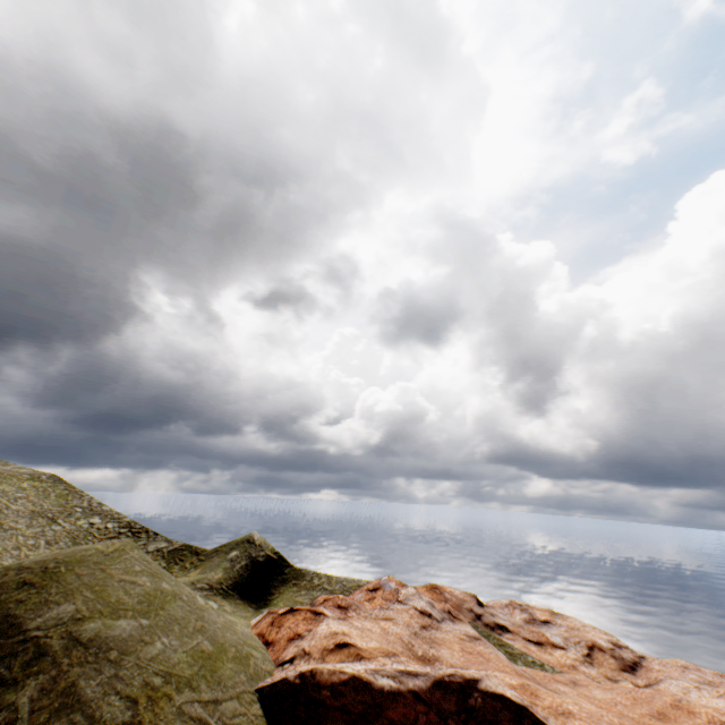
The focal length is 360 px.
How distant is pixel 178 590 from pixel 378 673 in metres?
10.3

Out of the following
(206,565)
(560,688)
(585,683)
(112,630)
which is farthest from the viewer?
(206,565)

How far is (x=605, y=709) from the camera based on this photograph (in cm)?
2236

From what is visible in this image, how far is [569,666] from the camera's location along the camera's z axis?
28.9 meters

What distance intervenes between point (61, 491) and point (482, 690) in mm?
49907

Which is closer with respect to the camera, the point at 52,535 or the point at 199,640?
the point at 199,640

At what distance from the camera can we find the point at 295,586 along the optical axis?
32.9 metres

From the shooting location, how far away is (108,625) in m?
13.6

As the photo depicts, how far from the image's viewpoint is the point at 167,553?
37594 mm

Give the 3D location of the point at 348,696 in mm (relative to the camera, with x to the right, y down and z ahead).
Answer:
(-587, 13841, 15039)

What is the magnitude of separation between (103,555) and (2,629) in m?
4.56

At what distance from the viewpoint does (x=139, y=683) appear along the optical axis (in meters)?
12.5

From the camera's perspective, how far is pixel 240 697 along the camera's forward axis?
1455cm

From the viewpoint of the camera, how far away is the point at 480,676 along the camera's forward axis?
15.8 metres

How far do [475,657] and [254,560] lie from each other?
21.2 metres

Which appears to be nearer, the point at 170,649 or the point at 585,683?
the point at 170,649

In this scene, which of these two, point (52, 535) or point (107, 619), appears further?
point (52, 535)

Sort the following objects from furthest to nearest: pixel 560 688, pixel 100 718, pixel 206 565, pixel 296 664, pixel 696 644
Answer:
pixel 696 644 > pixel 206 565 > pixel 560 688 > pixel 296 664 > pixel 100 718

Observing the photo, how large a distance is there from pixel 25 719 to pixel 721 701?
4227 centimetres

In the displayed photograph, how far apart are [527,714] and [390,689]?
5.62 meters

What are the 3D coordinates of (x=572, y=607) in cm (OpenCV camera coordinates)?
(4627, 5400, 7981)

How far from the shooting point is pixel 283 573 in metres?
34.3

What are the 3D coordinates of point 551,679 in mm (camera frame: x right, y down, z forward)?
(13008, 21836, 25000)
